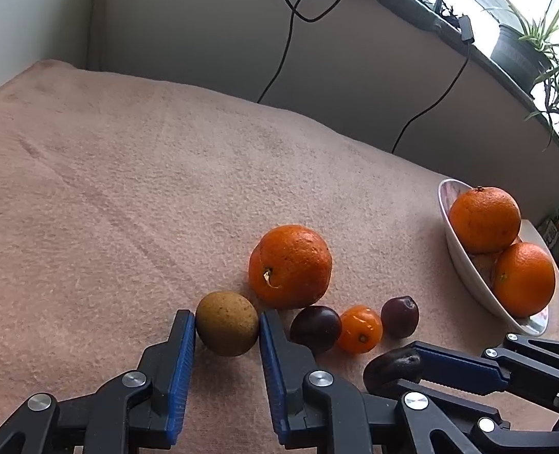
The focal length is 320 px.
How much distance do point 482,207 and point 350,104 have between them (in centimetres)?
28.3

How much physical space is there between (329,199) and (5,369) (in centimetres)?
22.0

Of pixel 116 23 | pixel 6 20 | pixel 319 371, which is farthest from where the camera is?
pixel 116 23

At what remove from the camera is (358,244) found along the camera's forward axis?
0.211 meters

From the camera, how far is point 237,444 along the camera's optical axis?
0.100m

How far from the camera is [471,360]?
121 millimetres

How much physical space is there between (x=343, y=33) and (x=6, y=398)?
1.578ft

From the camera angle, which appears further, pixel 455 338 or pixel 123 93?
pixel 123 93

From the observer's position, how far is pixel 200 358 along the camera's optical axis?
119mm

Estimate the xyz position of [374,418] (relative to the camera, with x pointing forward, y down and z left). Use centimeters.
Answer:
(6.9, 4.9, -2.7)

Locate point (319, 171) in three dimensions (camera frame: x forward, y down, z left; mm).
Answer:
(249, -44, -33)

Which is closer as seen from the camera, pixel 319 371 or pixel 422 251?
pixel 319 371

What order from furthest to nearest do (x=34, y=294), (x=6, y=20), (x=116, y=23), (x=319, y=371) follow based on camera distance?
(x=116, y=23) → (x=6, y=20) → (x=34, y=294) → (x=319, y=371)

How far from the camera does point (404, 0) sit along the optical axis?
336 millimetres

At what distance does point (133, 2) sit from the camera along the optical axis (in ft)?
1.003

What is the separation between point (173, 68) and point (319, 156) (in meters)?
0.265

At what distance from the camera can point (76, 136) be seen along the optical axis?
0.578ft

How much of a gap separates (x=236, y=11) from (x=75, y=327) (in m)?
0.394

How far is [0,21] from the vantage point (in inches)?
5.29

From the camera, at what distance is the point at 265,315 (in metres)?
0.115

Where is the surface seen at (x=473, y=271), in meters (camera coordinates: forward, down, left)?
(0.198, 0.030, -0.143)

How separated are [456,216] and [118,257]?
0.836 feet

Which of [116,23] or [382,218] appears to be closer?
[382,218]
